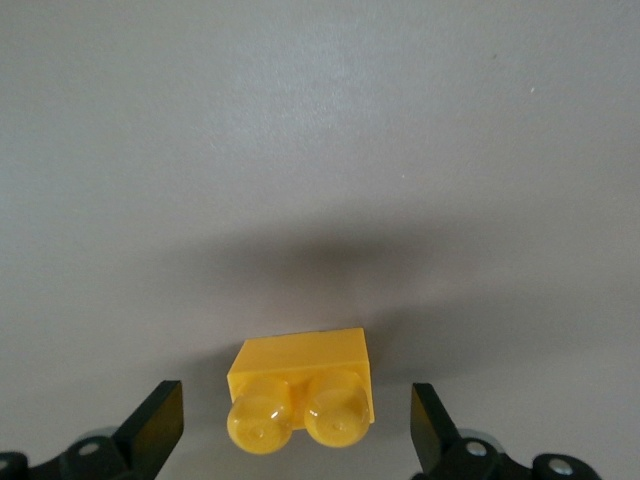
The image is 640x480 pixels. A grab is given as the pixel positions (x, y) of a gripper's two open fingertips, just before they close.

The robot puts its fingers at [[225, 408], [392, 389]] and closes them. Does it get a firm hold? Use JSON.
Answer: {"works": true}

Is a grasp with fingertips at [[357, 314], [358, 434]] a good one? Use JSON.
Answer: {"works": true}

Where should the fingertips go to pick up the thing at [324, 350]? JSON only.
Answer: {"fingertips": [[224, 401], [389, 375]]}

